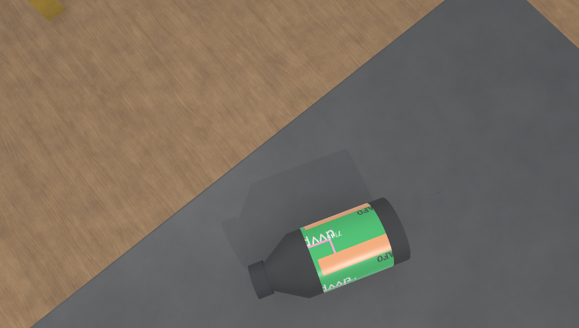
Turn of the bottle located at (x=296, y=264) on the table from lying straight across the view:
20 degrees
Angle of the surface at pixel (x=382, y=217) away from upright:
66 degrees
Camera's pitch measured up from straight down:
13 degrees
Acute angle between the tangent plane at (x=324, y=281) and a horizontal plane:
43 degrees
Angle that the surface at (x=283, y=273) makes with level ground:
32 degrees
